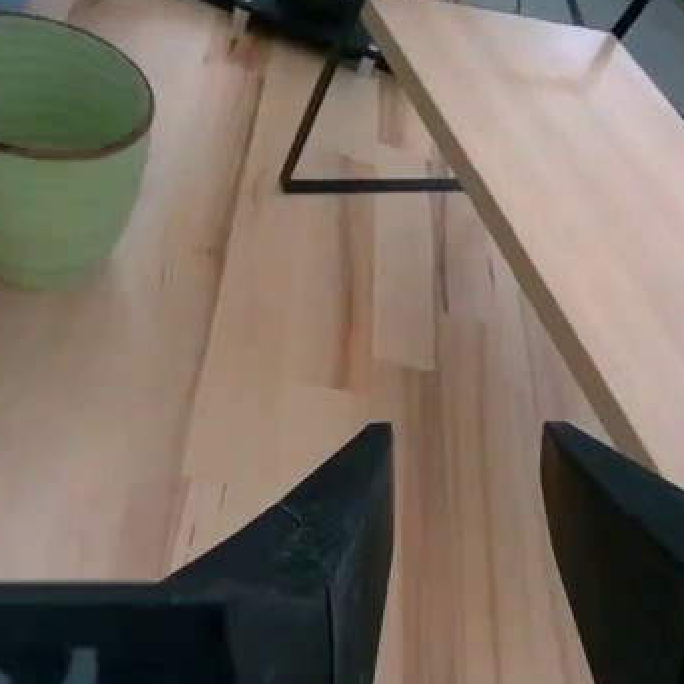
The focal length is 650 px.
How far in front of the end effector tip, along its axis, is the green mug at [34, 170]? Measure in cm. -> 15.9 cm
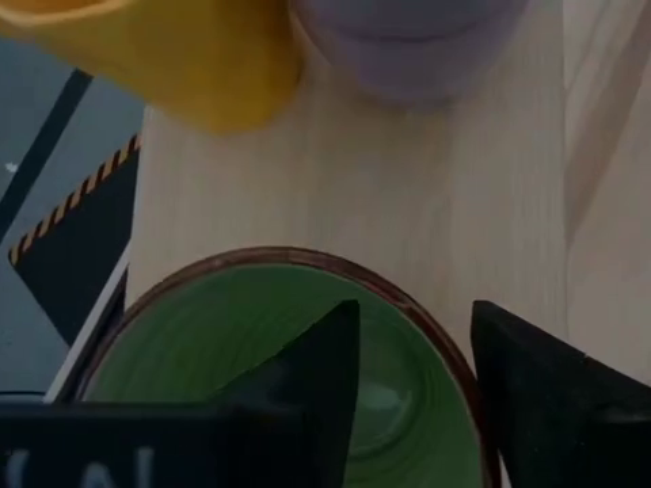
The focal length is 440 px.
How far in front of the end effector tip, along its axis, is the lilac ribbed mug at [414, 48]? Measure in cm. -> 4.1 cm
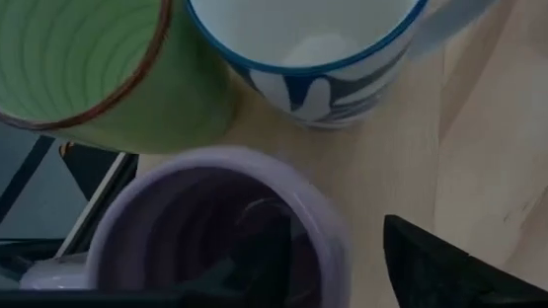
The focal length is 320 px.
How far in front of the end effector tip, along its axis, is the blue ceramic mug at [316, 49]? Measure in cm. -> 11.8 cm
